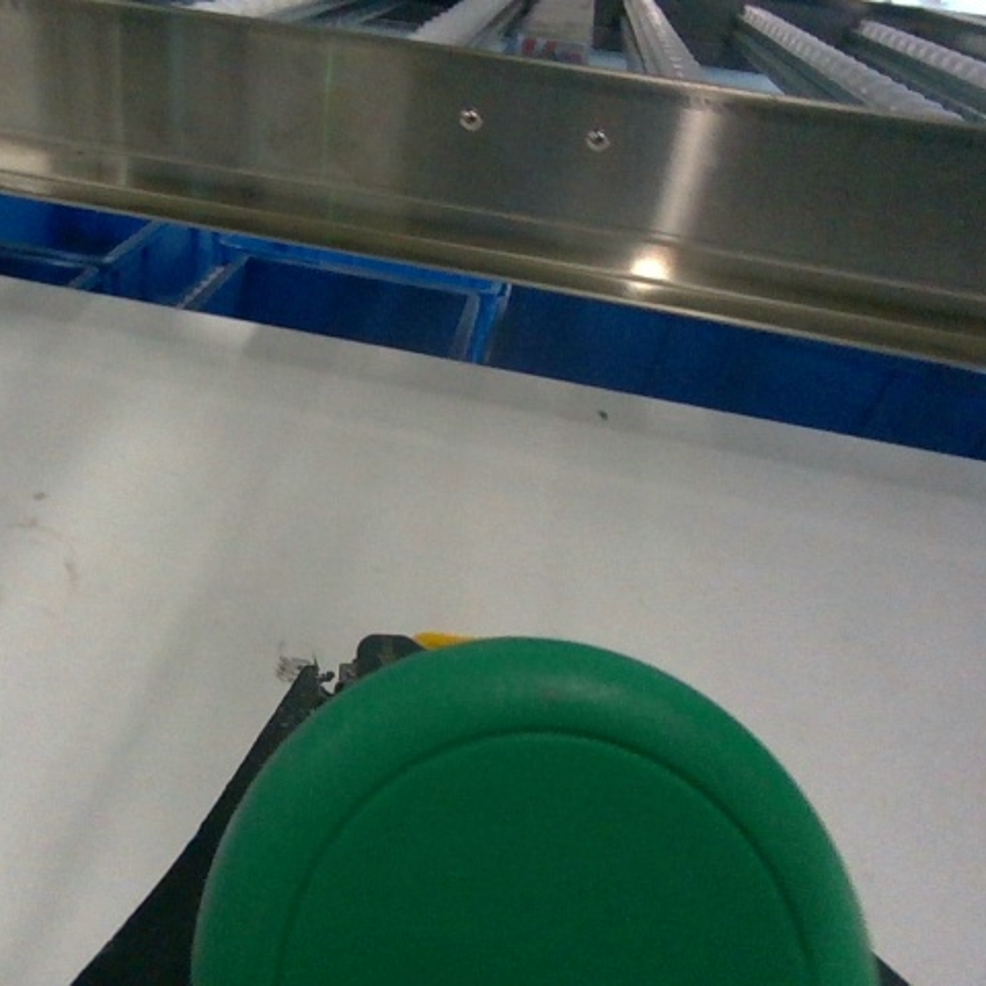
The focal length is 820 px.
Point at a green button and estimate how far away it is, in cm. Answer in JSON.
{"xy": [533, 843], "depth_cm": 6.3}
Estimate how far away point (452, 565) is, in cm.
38.7
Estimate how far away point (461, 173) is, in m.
0.39
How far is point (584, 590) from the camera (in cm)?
38.2
